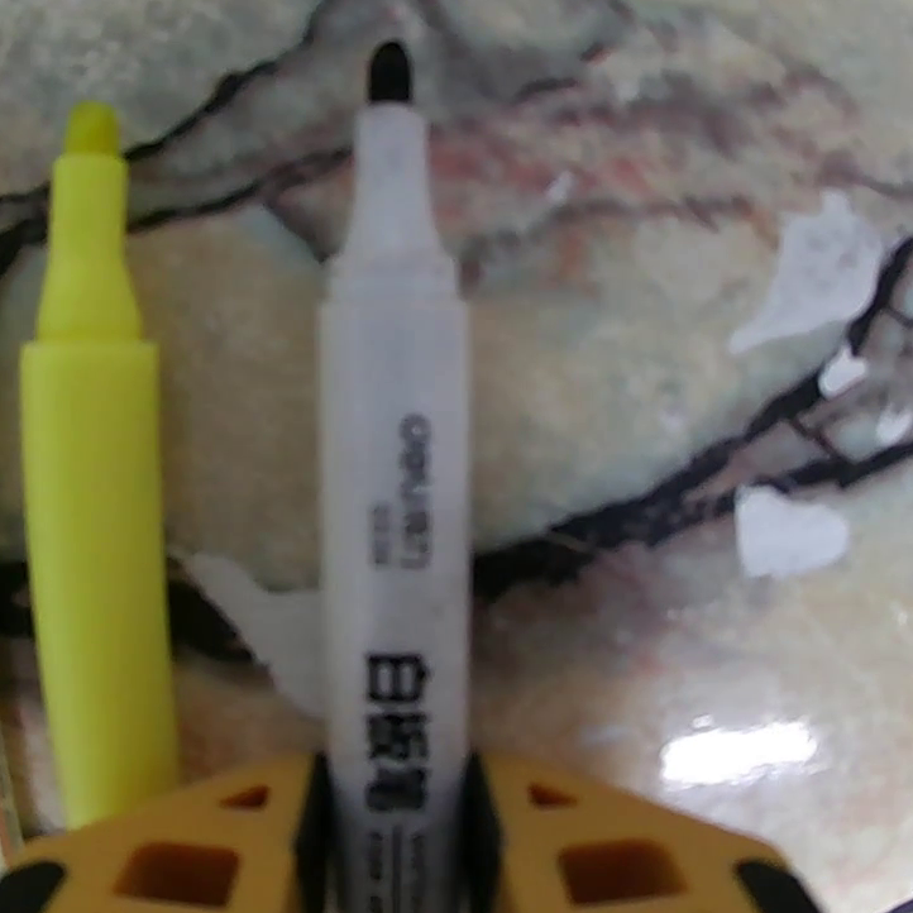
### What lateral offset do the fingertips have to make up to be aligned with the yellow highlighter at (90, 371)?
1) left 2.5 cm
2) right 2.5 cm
1)

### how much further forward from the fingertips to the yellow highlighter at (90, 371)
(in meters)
0.011 m.

